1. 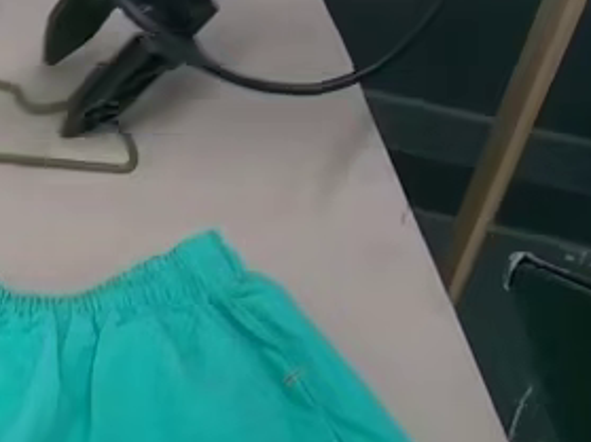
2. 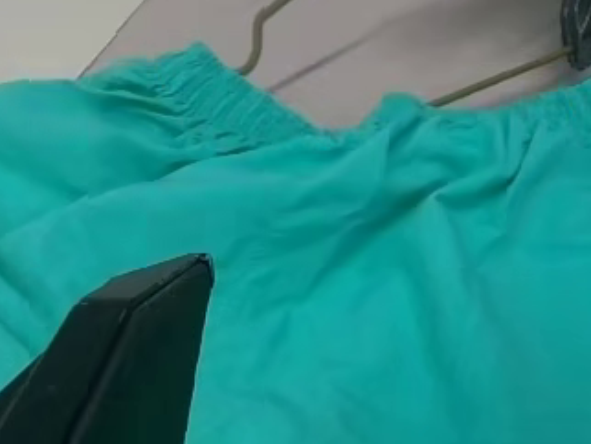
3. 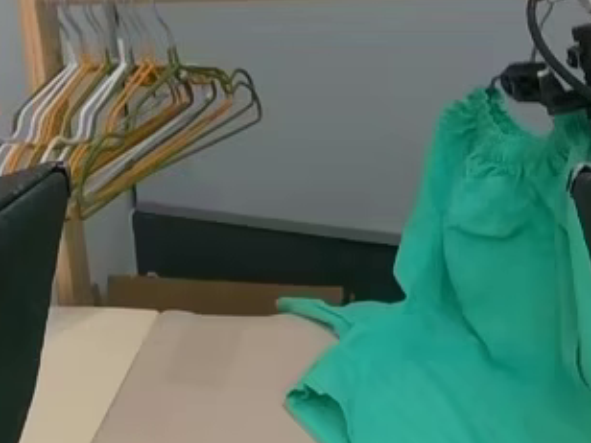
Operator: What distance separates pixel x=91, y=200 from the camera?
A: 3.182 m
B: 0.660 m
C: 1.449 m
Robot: B
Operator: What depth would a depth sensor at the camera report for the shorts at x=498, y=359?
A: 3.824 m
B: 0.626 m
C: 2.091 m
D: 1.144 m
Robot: B
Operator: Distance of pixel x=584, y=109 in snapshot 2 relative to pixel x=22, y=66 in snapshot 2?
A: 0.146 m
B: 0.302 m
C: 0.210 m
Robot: B
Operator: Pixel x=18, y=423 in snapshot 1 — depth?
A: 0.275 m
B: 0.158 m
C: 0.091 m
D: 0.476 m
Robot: A
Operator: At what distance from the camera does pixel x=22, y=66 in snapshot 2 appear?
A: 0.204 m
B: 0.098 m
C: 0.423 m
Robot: C
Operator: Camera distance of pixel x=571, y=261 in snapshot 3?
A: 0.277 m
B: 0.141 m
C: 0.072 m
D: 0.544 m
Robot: D
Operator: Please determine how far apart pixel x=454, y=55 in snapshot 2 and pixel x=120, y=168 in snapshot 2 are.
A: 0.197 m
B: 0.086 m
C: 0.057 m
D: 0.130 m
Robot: A
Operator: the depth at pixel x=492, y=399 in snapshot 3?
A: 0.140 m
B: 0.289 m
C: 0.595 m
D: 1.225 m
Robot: C
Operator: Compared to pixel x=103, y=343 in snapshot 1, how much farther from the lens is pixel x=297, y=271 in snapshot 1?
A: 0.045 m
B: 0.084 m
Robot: B
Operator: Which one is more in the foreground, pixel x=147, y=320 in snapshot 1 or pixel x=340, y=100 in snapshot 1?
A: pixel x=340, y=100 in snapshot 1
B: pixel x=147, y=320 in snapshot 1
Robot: B
